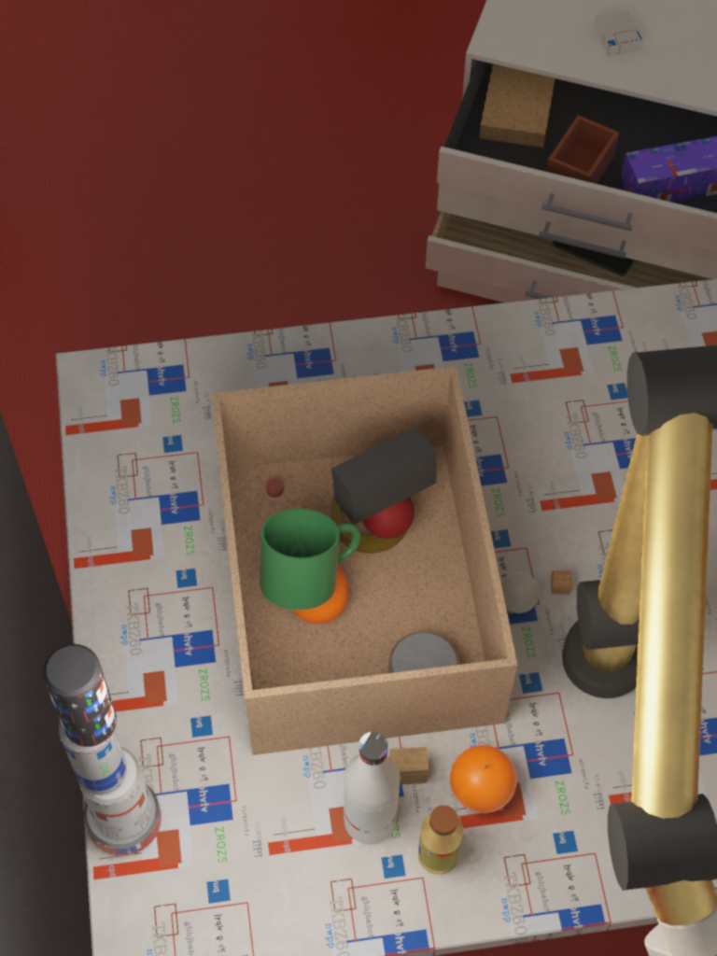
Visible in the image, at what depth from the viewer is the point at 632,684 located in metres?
1.908

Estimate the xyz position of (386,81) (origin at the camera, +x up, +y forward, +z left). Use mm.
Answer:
(879, 3571, -61)

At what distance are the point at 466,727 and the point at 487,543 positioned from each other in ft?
0.756

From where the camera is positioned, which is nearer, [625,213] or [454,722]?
[454,722]

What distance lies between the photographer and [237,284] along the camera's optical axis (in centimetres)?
328.2

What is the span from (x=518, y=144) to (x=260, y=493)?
1.160 m

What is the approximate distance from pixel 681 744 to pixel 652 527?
0.645 ft

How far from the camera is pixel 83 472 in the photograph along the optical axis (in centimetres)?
208.2

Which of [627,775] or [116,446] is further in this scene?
[116,446]

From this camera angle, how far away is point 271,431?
2.020m

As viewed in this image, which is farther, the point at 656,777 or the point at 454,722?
the point at 454,722

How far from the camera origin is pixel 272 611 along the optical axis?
77.97 inches

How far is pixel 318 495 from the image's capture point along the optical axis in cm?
206.5

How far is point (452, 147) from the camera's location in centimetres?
289.7

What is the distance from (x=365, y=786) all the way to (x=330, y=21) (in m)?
2.395

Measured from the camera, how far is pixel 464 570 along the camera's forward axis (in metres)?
2.011

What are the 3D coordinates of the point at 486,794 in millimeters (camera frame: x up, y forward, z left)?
(-355, 1803, -144)
